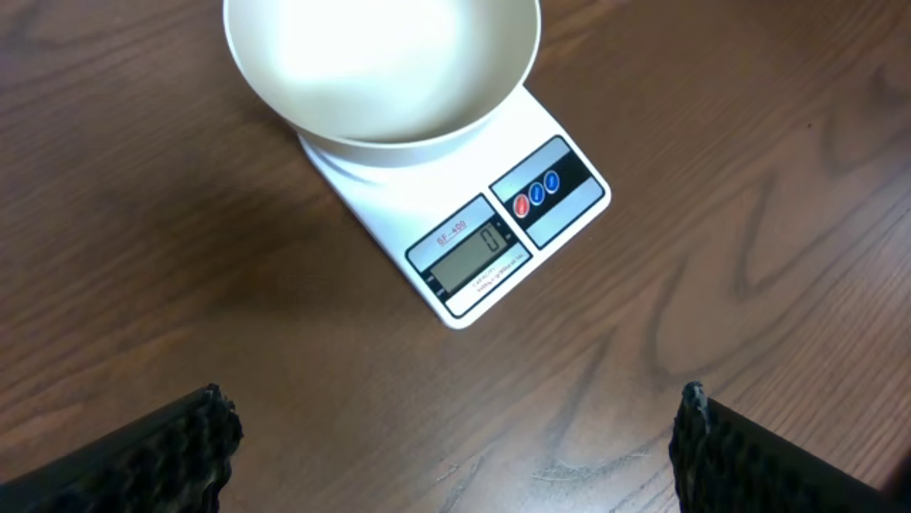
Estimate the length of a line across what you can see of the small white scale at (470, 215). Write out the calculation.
Physical size ≈ 15.2 cm
Edge pixels: (376, 240), (540, 105)
Apparent size = √((540 - 376)² + (240 - 105)²) = 212 px
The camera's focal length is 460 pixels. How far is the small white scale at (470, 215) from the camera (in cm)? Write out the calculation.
Distance from the camera = focal length × physical size / apparent size = 460 × 15.2 / 212 = 33.0 cm
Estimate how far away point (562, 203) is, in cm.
32.1
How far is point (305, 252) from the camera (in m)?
0.309
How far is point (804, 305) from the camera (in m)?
0.337
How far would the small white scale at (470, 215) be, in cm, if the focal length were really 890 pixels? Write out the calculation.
Distance from the camera = focal length × physical size / apparent size = 890 × 15.2 / 212 = 63.8 cm
